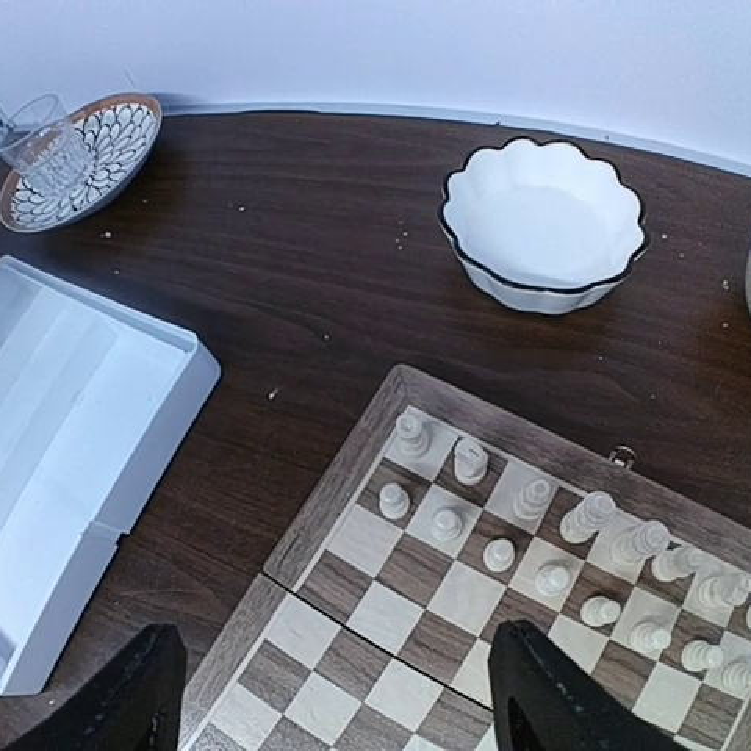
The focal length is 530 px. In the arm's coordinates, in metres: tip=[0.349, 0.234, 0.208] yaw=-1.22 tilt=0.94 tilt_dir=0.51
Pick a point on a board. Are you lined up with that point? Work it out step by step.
Board: pixel (420, 595)
Going straight down, the gripper lands at: (412, 643)
Offset right in the picture ≈ 0.004 m
Offset up in the picture ≈ 0.024 m
Picture right, in the arm's axes = (cos(yaw), sin(yaw)) = (cos(-1.22), sin(-1.22)) = (0.344, -0.939)
Picture up, in the arm's axes = (-sin(yaw), cos(yaw)) = (0.939, 0.344)
Move = offset right * picture right + offset up * picture up = 0.004 * (0.344, -0.939) + 0.024 * (0.939, 0.344) = (0.024, 0.004) m
New position = tip + move = (0.349, 0.234) + (0.024, 0.004) = (0.373, 0.238) m
Length of the move = sqrt(0.024^2 + 0.004^2) = 0.024 m
Lined up (within 0.02 m)? 0.024 >= 0.02, so no
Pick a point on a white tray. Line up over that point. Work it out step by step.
White tray: pixel (93, 390)
Going straight down, the gripper lands at: (412, 643)
Offset right in the picture ≈ -0.227 m
Offset up in the picture ≈ 0.176 m
Picture right, in the arm's axes = (cos(yaw), sin(yaw)) = (cos(-1.22), sin(-1.22)) = (0.344, -0.939)
Picture up, in the arm's axes = (-sin(yaw), cos(yaw)) = (0.939, 0.344)
Move = offset right * picture right + offset up * picture up = -0.227 * (0.344, -0.939) + 0.176 * (0.939, 0.344) = (0.087, 0.274) m
New position = tip + move = (0.349, 0.234) + (0.087, 0.274) = (0.436, 0.508) m
Length of the move = sqrt(0.087^2 + 0.274^2) = 0.287 m
Lined up to begin with (within 0.02 m)? 0.287 >= 0.02, so no
